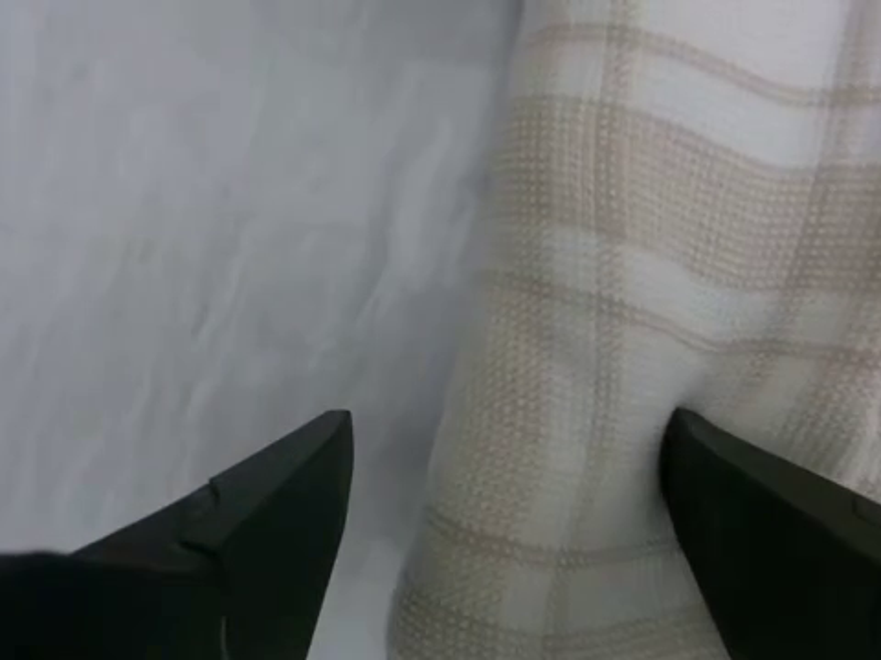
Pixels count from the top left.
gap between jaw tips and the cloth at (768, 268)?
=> 5.6 cm.
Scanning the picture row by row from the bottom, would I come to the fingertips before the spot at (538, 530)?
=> No.
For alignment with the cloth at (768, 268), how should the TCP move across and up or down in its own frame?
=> 4.6 cm right, 2.8 cm up.
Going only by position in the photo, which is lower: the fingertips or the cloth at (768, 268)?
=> The fingertips.
